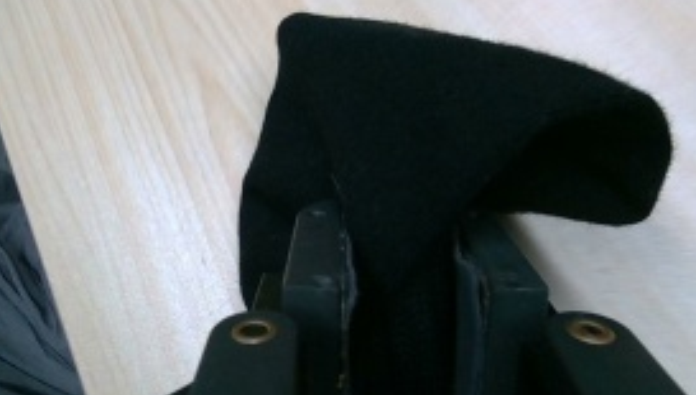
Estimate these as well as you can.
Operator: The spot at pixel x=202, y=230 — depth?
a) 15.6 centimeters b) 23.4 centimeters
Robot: a)
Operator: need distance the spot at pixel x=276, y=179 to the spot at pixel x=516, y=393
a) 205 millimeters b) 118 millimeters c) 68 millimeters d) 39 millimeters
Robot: c)
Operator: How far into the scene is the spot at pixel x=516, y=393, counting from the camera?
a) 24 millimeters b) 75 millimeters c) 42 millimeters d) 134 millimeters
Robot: b)
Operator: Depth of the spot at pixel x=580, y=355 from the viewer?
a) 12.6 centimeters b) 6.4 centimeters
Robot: b)
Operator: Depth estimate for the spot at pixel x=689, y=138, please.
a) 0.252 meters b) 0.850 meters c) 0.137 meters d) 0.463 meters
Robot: c)
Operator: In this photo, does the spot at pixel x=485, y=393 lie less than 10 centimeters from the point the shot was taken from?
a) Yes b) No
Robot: a)
